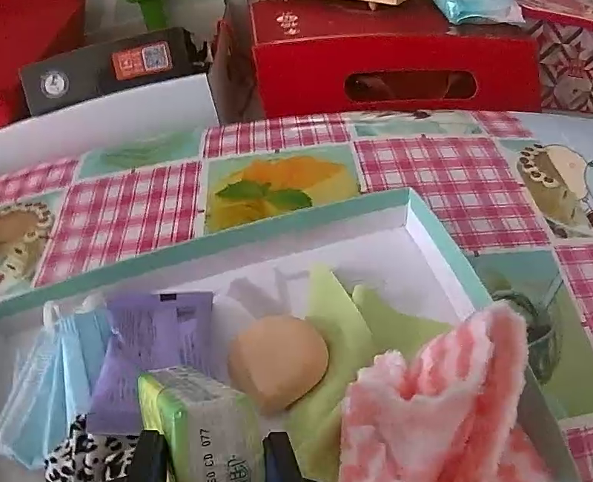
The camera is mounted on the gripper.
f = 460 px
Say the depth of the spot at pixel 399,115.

39.9 centimeters

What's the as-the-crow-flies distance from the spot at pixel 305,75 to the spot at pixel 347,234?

24.6 centimeters

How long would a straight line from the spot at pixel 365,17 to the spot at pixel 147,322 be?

43.9 centimeters

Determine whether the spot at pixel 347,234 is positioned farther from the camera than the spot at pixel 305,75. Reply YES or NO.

NO

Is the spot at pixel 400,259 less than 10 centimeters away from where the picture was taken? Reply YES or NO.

NO

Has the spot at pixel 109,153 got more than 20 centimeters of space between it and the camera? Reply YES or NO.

YES

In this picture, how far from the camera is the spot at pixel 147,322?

23.7 centimeters

